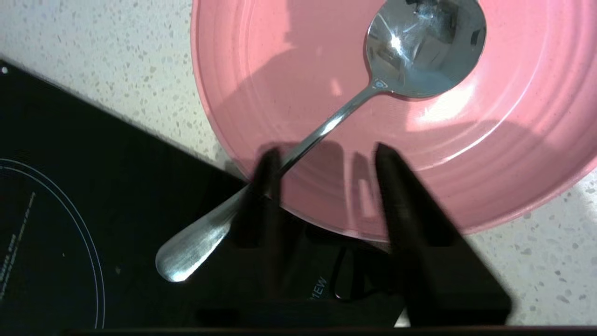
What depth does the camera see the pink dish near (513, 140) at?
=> The distance between the lens and the pink dish near (513, 140) is 13.7 centimetres.
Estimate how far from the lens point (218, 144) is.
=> Point (218, 144) lies at roughly 18.1 centimetres from the camera.
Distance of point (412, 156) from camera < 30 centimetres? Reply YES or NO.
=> YES
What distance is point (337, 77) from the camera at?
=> The distance from the camera to point (337, 77) comes out to 16.0 centimetres.
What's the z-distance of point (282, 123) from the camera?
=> The distance from the camera to point (282, 123) is 16.3 centimetres.
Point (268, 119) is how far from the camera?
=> The depth of point (268, 119) is 16.2 centimetres.
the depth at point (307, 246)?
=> From the lens, point (307, 246) is about 17.0 centimetres away.
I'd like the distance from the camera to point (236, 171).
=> The camera sees point (236, 171) at a depth of 17.6 centimetres.
